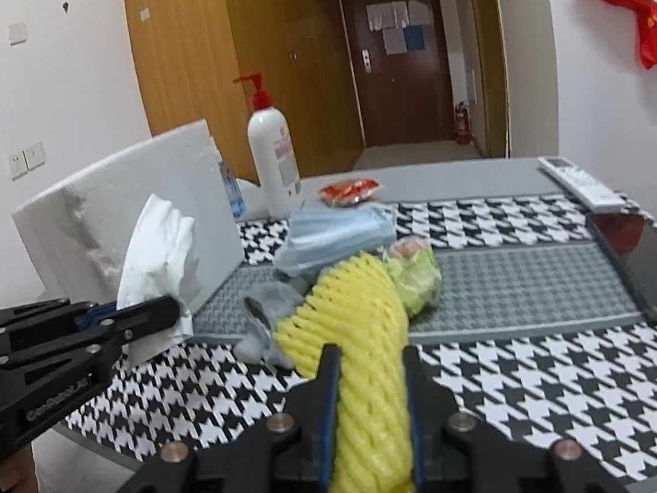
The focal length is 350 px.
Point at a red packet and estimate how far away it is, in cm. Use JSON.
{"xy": [349, 191], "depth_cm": 44.8}
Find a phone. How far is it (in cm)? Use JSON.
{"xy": [651, 270], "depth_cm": 22.8}
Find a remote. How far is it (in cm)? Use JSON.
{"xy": [579, 181], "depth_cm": 38.0}
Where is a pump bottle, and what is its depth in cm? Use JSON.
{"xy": [269, 149], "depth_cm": 41.5}
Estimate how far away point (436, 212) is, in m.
0.406
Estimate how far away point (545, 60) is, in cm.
111.0
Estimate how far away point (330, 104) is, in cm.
263.7
